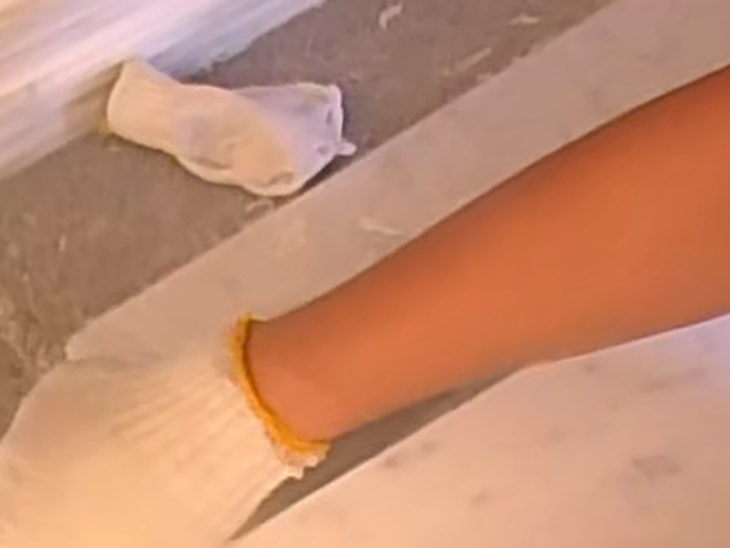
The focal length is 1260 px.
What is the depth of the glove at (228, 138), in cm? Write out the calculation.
Edges: (104, 119), (354, 147)
Actual size: about 12.7 cm
Apparent size = sqrt((354 - 104)^2 + (147 - 119)^2) = 252 px
Distance = focal length * actual size / apparent size = 1260 * 12.7 / 252 = 63.5 cm
